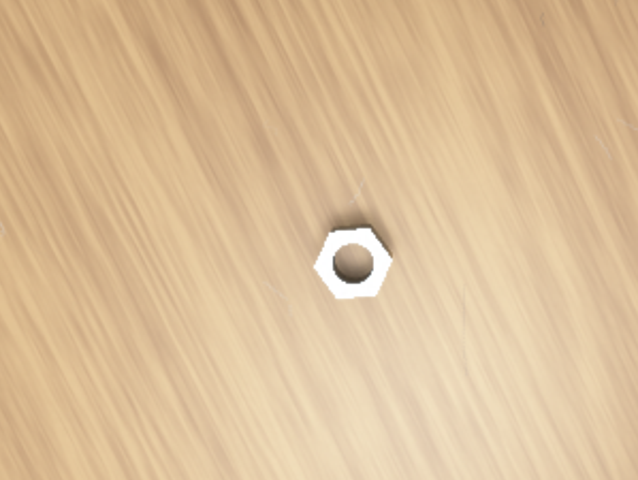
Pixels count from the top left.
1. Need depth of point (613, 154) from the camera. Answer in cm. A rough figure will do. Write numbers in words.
thirty-seven centimetres
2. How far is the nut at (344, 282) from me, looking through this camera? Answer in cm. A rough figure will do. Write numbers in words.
thirty-seven centimetres
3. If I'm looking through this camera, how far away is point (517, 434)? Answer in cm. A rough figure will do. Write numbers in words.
thirty-nine centimetres
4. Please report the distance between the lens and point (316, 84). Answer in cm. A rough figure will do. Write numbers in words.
thirty-seven centimetres
